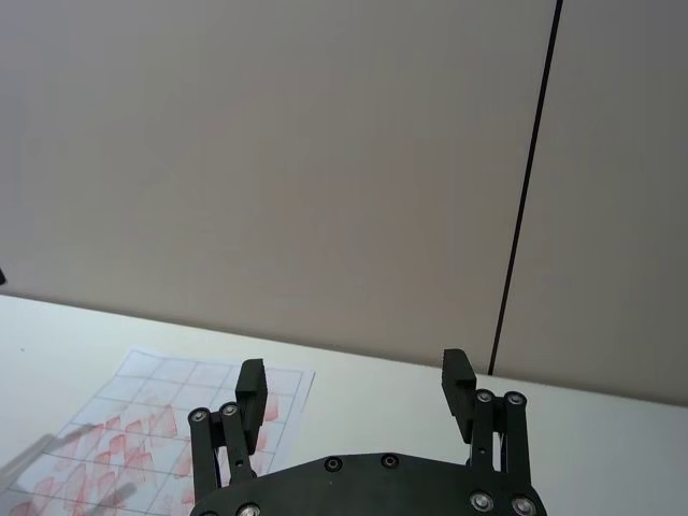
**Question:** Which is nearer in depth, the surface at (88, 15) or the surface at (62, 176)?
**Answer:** surface at (88, 15)

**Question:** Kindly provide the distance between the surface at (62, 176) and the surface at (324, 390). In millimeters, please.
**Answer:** 366

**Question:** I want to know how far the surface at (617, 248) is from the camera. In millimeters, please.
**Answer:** 342

